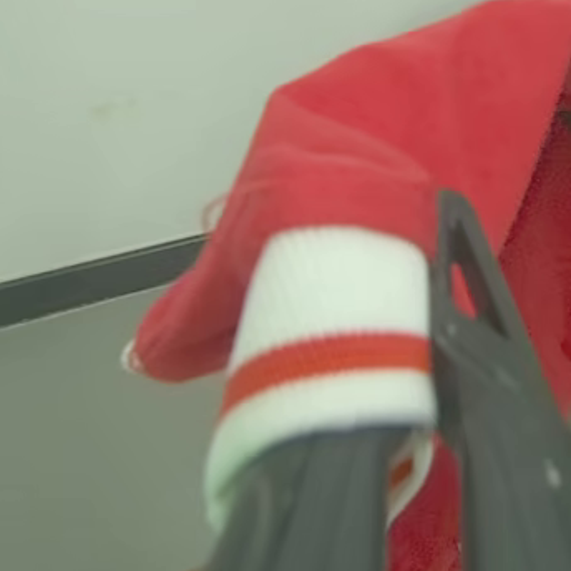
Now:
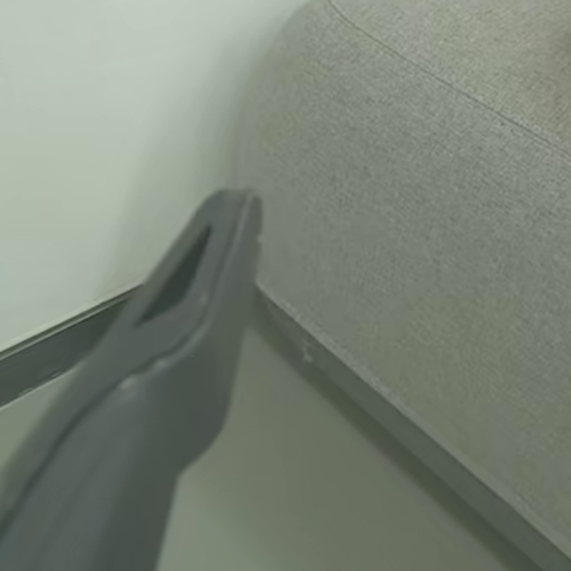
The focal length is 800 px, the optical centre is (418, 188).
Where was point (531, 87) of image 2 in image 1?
out of view
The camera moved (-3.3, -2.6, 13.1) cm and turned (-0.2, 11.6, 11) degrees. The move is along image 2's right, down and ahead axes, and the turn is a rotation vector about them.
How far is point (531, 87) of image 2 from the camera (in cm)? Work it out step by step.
Same point in image 1: out of view, so can't triangulate
Depth by eye ~ 44.9 cm
